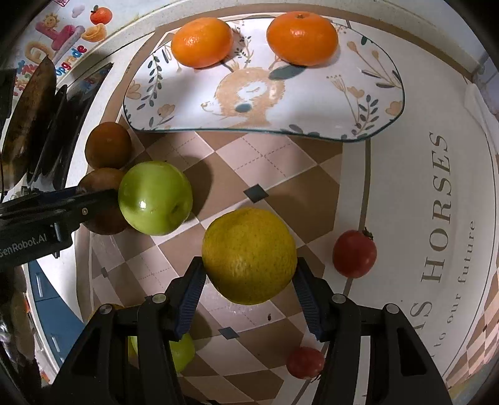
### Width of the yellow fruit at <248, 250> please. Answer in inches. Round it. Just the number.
2

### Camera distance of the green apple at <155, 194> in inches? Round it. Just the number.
4

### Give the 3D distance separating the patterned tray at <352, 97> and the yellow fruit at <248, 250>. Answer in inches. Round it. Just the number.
6

